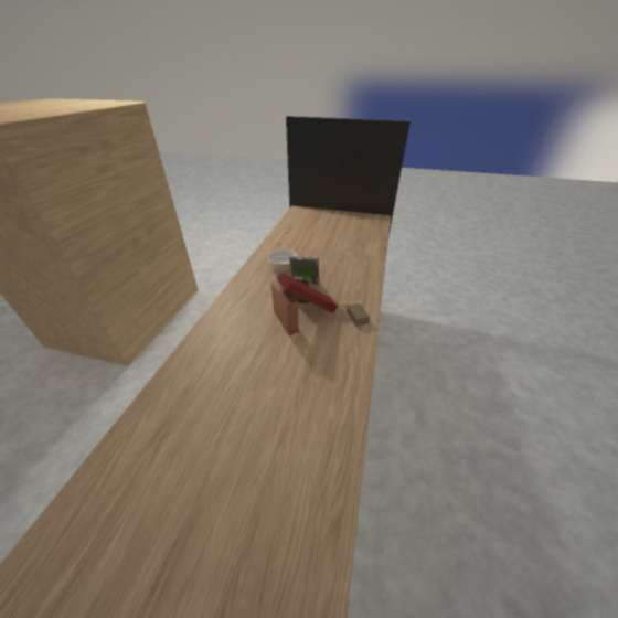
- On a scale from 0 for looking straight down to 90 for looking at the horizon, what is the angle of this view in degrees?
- ~51 degrees
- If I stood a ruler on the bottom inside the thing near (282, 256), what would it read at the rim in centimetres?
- ~3.8 centimeters
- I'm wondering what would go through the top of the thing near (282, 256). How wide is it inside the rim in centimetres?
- ~10.7 centimeters
